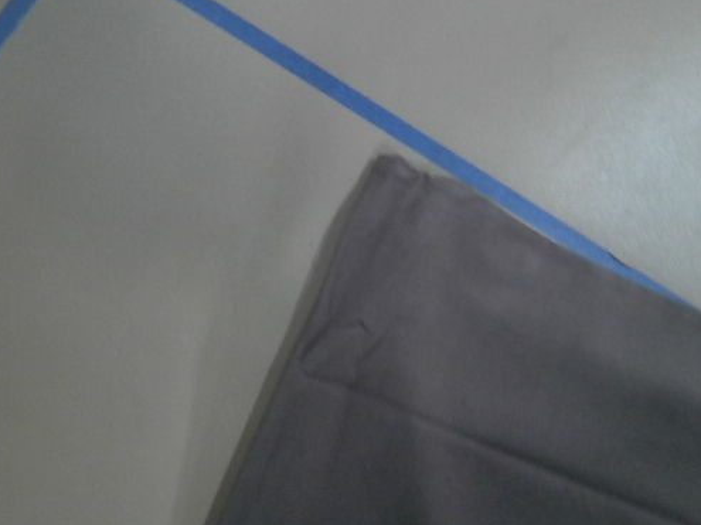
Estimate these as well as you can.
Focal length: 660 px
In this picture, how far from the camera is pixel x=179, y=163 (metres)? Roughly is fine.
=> 0.30m
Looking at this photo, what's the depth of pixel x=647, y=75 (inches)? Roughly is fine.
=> 14in
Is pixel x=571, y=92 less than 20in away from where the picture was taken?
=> yes
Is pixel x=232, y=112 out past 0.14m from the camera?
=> yes
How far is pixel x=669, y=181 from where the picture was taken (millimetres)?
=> 338mm
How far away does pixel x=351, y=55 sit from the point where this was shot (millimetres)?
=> 322mm
